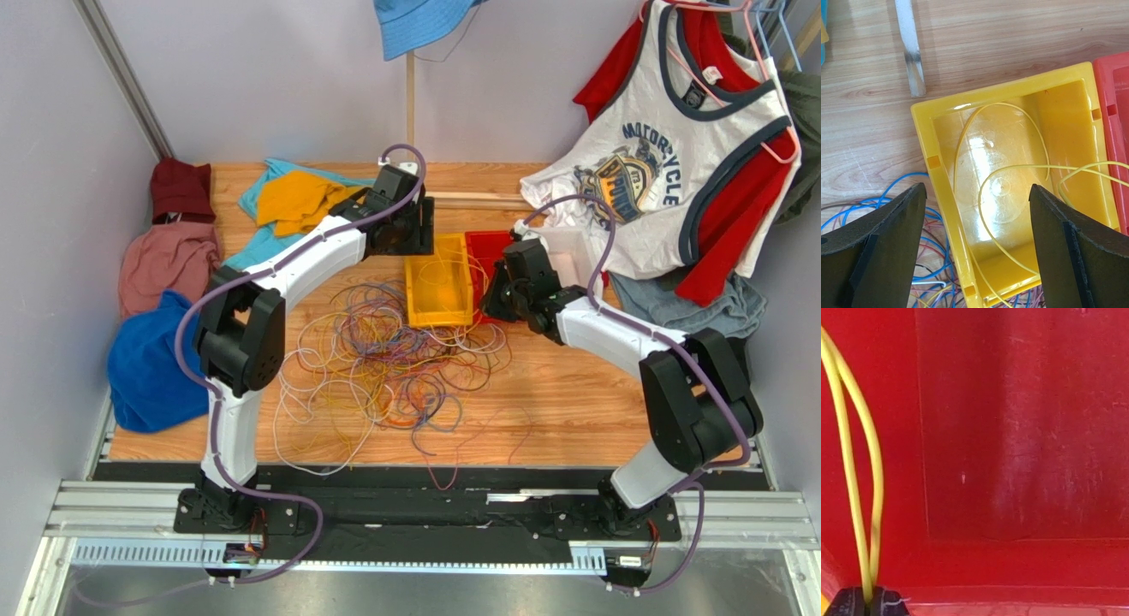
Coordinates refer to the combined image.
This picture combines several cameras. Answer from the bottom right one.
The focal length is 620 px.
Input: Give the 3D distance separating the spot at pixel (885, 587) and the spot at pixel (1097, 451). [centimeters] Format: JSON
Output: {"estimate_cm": 8}
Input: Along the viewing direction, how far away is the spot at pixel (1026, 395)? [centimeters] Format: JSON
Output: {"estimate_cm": 19}
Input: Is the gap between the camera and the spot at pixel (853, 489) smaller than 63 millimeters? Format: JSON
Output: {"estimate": false}
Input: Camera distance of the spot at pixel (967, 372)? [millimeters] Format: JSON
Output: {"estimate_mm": 195}
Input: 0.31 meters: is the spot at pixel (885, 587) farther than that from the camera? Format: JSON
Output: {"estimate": false}
